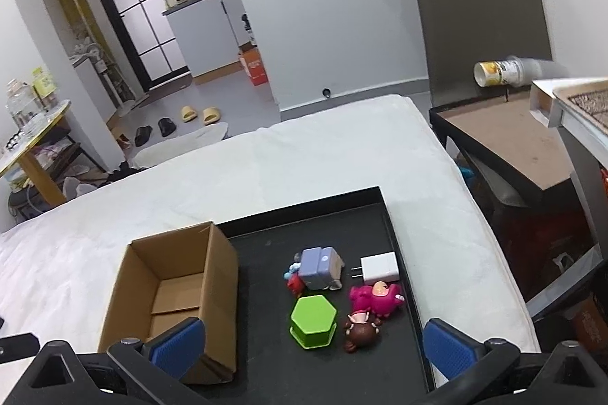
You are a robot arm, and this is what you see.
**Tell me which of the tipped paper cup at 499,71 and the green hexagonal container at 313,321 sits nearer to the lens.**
Closer: the green hexagonal container

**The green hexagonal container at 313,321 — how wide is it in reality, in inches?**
Just about 2.1 in.

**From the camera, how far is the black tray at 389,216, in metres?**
0.477 m from the camera.

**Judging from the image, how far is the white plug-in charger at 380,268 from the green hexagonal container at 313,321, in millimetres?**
119 mm or so.

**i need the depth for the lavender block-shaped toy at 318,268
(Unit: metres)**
It's roughly 0.430 m from the lens.

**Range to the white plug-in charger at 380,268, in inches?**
Looks like 17.1 in.

